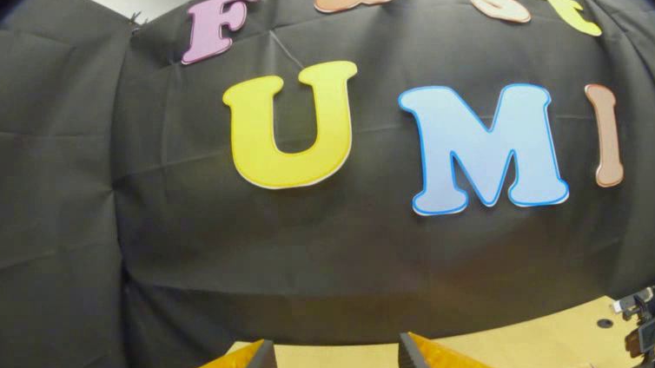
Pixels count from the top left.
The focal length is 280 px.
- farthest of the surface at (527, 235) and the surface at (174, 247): surface at (174, 247)
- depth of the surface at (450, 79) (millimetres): 657
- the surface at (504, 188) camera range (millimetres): 571
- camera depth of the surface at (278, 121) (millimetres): 743
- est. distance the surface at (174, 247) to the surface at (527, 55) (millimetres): 1282
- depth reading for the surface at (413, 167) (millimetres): 641
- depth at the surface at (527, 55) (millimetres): 609
